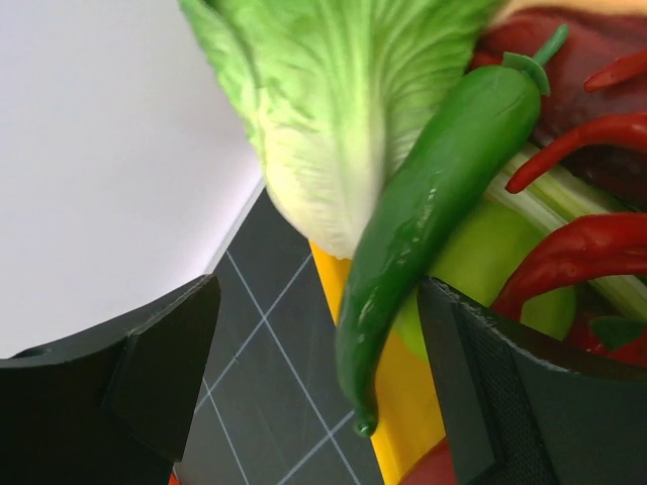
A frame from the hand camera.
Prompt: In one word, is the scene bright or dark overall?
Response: Bright

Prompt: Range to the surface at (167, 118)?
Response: Roughly 0.290 metres

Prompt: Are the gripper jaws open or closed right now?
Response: Open

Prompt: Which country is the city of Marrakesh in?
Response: Morocco

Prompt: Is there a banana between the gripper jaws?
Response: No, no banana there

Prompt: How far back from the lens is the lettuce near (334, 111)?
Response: Roughly 0.143 metres

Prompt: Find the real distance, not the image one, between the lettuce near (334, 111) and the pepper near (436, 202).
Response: Roughly 0.050 metres

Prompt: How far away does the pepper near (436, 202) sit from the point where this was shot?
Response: Roughly 0.127 metres

